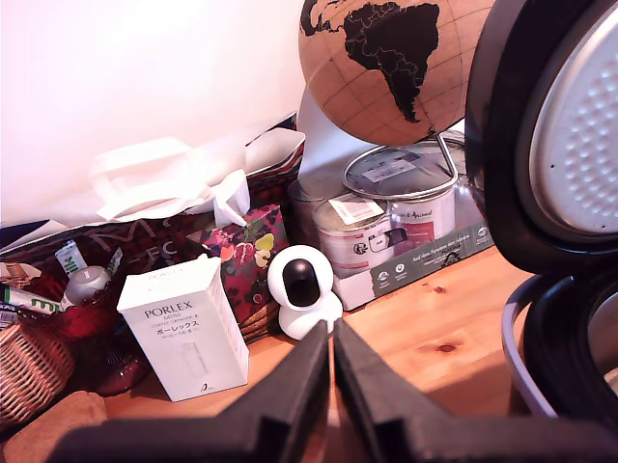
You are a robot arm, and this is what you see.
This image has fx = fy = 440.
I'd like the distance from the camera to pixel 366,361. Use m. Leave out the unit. 0.101
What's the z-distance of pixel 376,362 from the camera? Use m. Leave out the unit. 0.101
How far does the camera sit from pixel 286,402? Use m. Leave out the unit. 0.084
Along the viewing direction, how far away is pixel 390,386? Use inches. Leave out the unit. 3.5
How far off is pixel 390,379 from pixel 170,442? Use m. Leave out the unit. 0.051
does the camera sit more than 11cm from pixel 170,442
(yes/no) No.
